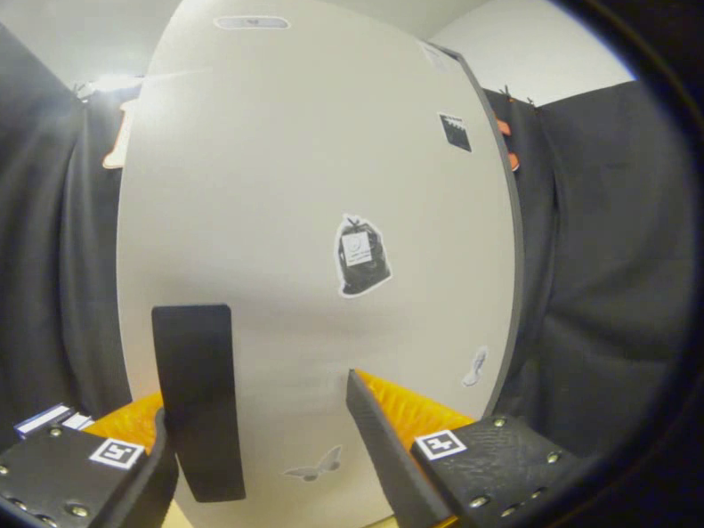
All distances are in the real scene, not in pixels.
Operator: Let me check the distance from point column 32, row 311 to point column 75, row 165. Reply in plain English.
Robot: I'd say 534 millimetres.
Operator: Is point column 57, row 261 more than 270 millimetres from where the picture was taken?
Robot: yes
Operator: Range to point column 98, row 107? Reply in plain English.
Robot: It's roughly 553 millimetres from the lens.
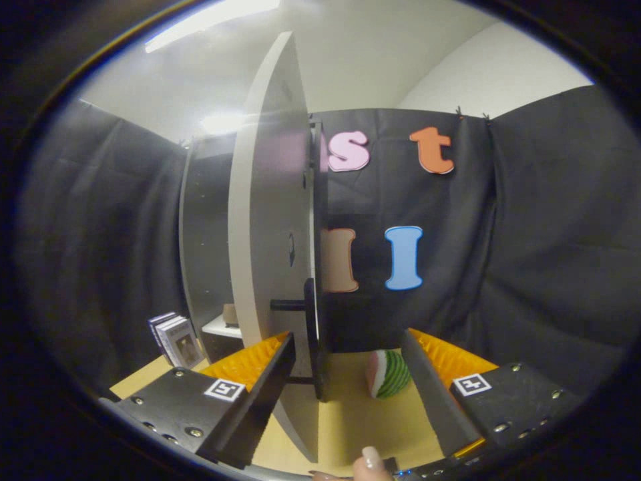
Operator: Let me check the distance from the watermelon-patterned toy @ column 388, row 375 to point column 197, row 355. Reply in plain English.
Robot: I'd say 797 millimetres.
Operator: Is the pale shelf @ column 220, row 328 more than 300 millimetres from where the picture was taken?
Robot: yes
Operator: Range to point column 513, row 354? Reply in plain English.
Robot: It's roughly 510 millimetres from the lens.
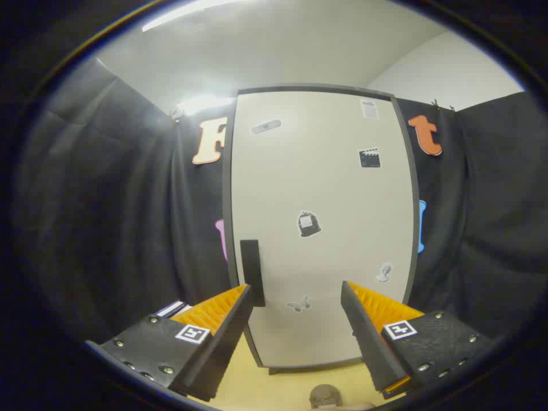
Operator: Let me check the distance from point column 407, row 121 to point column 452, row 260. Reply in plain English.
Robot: I'd say 953 millimetres.
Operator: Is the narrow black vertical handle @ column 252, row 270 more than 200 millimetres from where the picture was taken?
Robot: yes
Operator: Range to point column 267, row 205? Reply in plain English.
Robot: It's roughly 324 millimetres from the lens.
